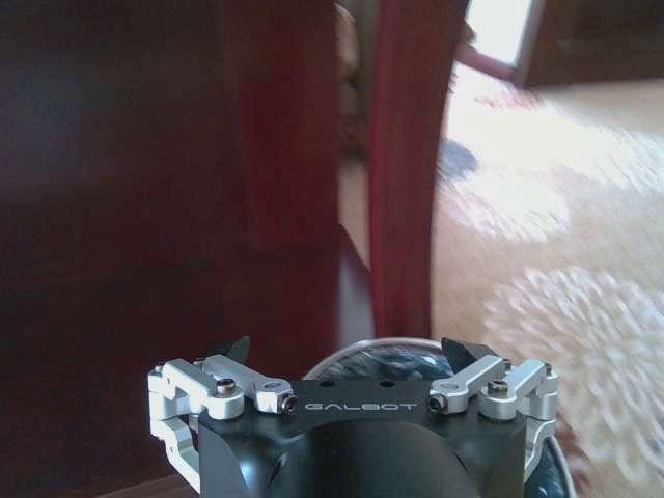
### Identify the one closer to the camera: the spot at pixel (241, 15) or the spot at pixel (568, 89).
Pretty sure it's the spot at pixel (241, 15).

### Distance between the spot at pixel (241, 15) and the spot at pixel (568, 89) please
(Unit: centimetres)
That's roughly 180 centimeters.

